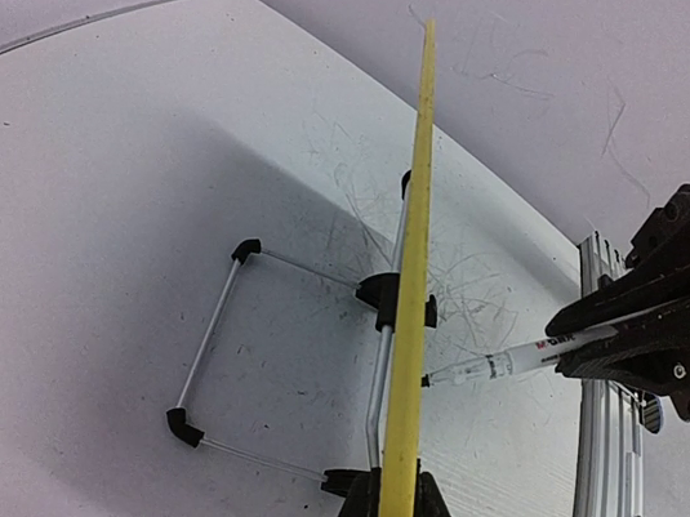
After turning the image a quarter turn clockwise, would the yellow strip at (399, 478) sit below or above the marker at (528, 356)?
Above
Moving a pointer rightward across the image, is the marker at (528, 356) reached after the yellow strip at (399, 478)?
Yes
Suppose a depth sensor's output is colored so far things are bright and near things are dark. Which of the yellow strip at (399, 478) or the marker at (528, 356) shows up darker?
The yellow strip
